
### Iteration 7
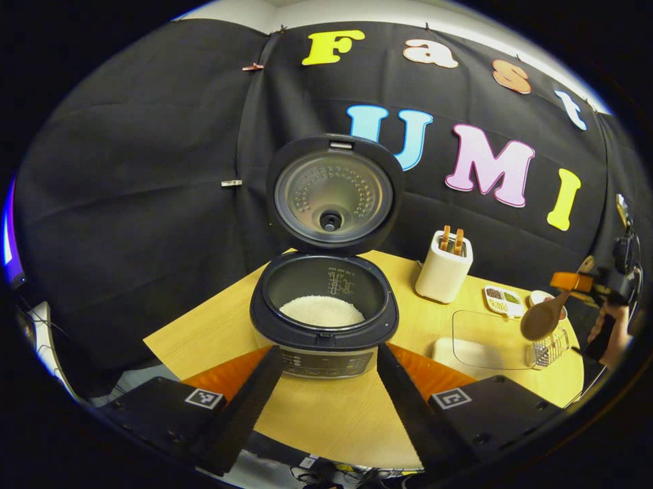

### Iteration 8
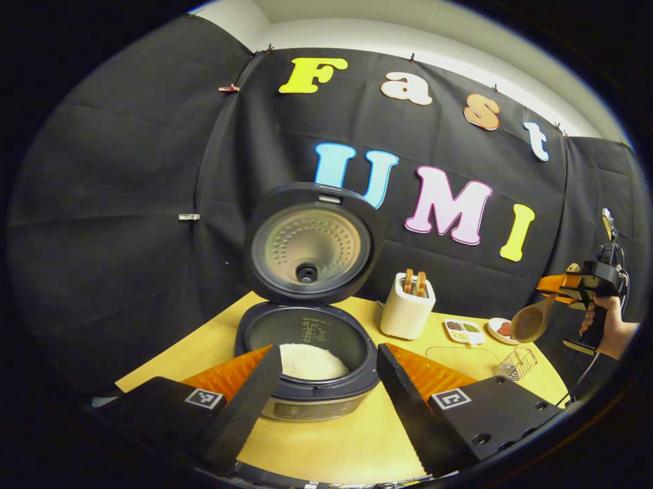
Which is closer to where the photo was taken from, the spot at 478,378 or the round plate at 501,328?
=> spot at 478,378
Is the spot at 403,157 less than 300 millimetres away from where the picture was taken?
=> No
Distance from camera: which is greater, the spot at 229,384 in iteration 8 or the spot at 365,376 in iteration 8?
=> spot at 365,376 in iteration 8
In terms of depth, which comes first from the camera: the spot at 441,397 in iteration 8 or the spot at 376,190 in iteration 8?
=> spot at 441,397 in iteration 8
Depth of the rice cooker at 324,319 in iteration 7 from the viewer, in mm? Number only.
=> 391
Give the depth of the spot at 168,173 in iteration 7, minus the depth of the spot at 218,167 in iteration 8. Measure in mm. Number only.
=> -227
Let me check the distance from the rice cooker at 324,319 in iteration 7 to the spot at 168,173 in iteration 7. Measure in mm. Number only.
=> 799
